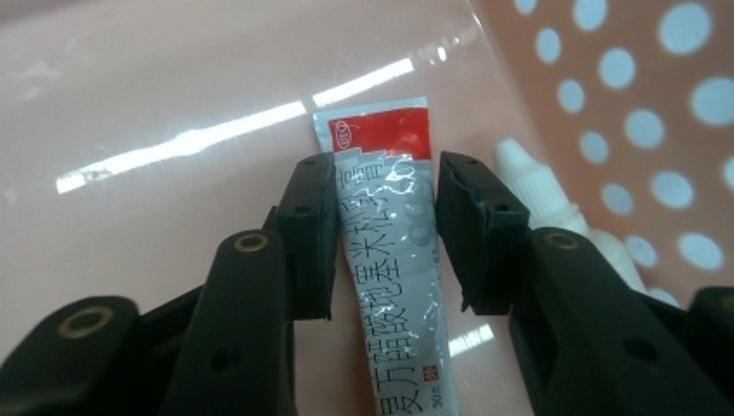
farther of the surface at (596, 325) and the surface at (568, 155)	The surface at (568, 155)
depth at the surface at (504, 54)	117 millimetres
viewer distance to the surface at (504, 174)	94 millimetres
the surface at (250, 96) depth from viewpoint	112 millimetres
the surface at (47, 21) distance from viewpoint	107 millimetres
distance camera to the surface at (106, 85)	108 millimetres
